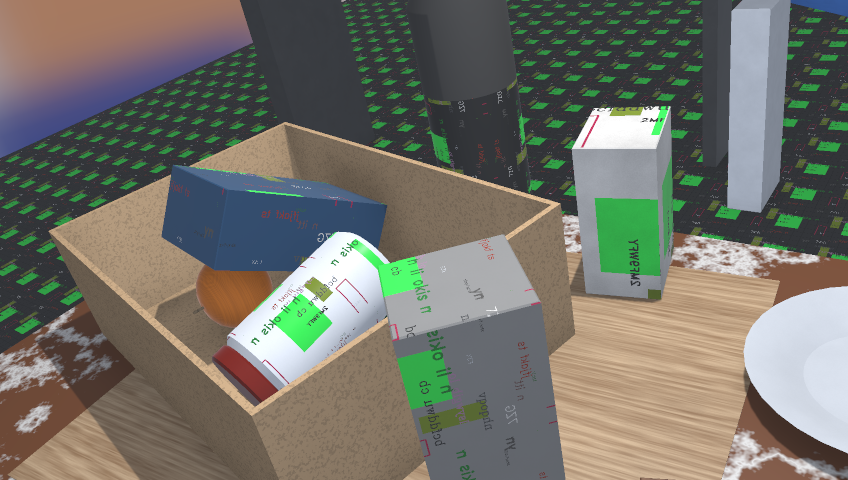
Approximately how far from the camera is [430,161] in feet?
10.414

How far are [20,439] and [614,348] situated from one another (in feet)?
1.611

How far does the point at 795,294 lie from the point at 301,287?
0.384 m

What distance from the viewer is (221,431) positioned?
47.6 centimetres

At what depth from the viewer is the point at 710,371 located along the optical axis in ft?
1.684

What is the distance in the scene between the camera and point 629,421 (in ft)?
1.603

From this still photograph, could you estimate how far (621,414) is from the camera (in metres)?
0.495

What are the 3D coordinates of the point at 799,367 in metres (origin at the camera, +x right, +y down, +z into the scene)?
(0.257, 0.087, 0.493)

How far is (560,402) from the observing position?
51.6cm

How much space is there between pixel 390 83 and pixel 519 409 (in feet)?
13.160

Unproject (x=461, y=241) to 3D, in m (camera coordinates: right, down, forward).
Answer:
(0.033, 0.001, 0.627)

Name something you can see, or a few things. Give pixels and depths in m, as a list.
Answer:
- box [625, 200]: 0.555 m

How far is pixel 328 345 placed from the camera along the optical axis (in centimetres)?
53.0

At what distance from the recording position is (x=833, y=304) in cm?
52.6

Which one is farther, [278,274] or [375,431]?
[278,274]

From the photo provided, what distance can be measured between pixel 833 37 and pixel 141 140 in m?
3.731

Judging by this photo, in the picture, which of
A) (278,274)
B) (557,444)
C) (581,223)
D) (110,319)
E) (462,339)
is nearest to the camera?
(462,339)

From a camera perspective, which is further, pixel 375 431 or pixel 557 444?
pixel 375 431
